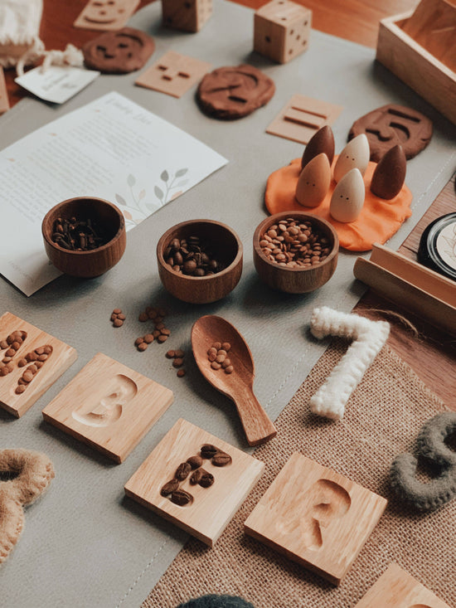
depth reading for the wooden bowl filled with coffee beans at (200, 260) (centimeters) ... 70.8
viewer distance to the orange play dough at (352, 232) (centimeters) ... 76.2
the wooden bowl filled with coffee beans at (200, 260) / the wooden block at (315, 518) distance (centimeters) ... 20.9
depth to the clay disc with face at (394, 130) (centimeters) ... 84.3
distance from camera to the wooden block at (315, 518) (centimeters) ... 60.9
